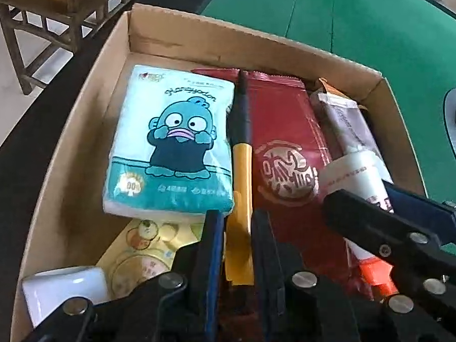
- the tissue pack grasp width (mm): 52
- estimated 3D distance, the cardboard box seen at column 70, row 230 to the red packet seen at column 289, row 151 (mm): 125
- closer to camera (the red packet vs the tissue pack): tissue pack
